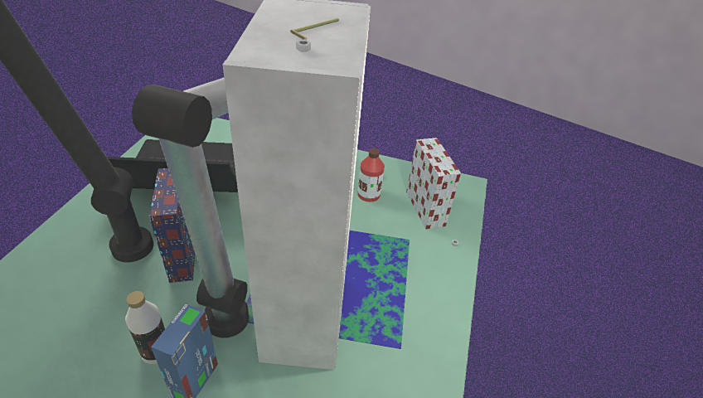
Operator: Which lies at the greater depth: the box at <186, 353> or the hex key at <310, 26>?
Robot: The box.
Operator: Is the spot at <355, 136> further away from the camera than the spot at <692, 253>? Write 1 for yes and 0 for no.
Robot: 0
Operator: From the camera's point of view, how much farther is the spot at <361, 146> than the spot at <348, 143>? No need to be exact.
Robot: 228 cm.
